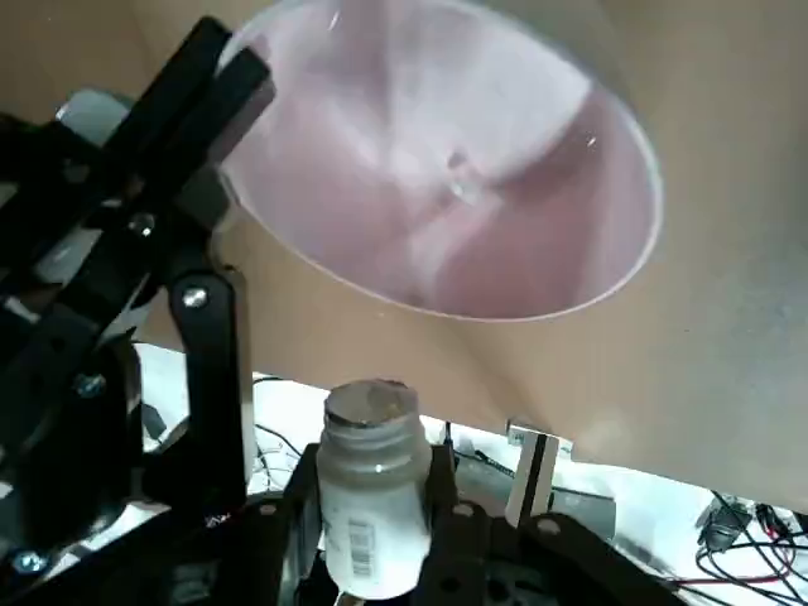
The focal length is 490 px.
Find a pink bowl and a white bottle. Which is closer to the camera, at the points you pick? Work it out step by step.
Pink bowl: at (433, 154), depth ≈ 23.8 cm
White bottle: at (374, 457), depth ≈ 12.4 cm
Depths: 12.4 < 23.8
Closer to the camera: white bottle
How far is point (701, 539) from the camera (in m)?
0.61
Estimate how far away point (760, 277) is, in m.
0.37
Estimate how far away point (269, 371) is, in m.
0.74
